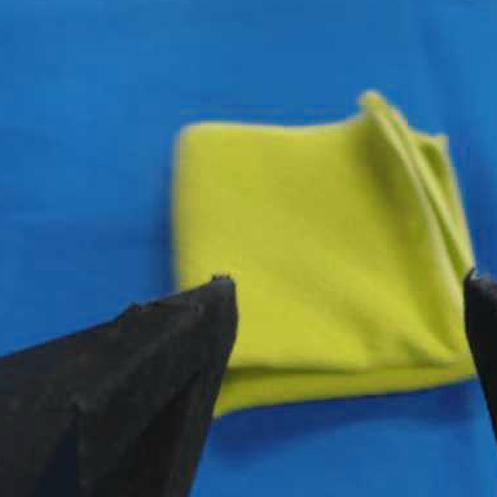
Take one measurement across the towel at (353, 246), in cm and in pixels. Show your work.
True span ≈ 13.6 cm
Edge pixels: (175, 272), (467, 230)
Span in the image = √((467 - 175)² + (272 - 230)²) = 295 px
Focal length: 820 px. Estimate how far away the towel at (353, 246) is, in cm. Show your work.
Distance = focal length × true span / span in the image = 820 × 13.6 / 295 = 37.8 cm
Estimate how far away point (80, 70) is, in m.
0.49
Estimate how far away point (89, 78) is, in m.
0.49
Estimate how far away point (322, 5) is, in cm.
51.3
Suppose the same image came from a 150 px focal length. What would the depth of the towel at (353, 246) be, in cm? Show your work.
Distance = focal length × true span / span in the image = 150 × 13.6 / 295 = 6.9 cm
